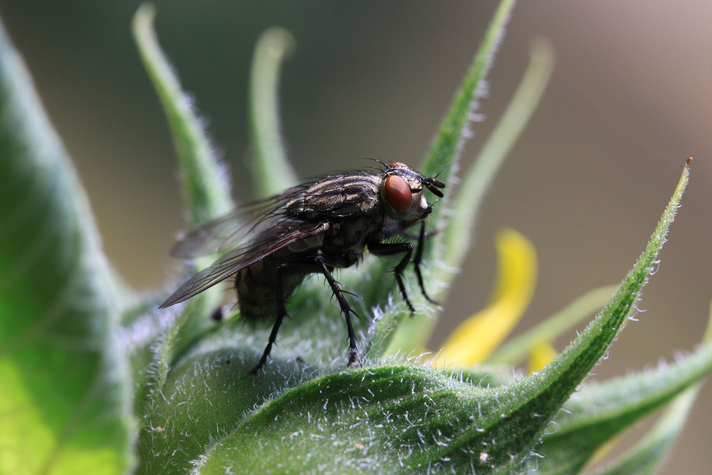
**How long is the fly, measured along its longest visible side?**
1.2 cm

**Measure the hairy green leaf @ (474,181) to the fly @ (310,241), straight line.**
0.7 cm

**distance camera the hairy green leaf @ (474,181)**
3.8 cm

